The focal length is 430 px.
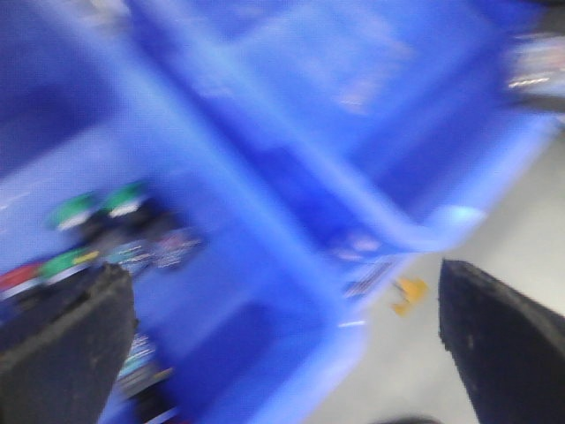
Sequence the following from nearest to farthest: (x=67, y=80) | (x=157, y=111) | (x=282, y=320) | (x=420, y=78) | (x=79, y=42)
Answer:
1. (x=157, y=111)
2. (x=79, y=42)
3. (x=282, y=320)
4. (x=67, y=80)
5. (x=420, y=78)

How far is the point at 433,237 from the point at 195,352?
0.211 m

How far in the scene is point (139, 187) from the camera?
0.362 metres

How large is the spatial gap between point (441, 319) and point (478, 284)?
1.5 cm

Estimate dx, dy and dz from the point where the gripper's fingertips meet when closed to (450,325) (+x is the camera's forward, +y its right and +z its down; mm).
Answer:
(-15, 39, -3)

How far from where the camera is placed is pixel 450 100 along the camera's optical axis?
19.87 inches

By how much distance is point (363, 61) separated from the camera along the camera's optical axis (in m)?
0.498

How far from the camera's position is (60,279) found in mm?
322

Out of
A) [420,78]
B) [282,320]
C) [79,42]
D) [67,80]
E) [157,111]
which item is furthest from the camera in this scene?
[420,78]

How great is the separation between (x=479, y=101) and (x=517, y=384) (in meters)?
0.494

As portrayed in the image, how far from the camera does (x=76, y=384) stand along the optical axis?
0.079 metres

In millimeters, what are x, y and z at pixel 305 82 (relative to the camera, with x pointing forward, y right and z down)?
(473, 24, -121)

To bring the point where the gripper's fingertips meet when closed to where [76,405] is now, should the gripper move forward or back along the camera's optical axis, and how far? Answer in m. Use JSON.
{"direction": "back", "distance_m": 0.037}

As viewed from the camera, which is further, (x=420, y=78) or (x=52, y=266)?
(x=420, y=78)

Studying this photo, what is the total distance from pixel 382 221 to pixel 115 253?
0.206 m

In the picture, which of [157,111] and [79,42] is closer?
[157,111]

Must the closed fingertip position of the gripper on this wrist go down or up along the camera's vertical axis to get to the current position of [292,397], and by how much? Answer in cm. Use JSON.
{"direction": "down", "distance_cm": 6.1}

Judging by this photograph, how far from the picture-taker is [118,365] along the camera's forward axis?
0.098 metres

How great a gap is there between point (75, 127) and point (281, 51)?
22.6 centimetres

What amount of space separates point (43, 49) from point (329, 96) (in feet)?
0.888

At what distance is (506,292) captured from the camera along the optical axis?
9.1cm

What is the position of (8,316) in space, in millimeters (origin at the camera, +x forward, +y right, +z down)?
(313, -195, 87)

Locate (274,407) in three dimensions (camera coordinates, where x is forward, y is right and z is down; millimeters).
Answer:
(200, -4, 98)

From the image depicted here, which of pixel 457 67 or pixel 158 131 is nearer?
pixel 158 131

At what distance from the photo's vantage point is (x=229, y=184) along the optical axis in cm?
23.8

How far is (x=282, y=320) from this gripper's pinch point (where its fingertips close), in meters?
0.216

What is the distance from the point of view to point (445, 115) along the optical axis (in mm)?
495
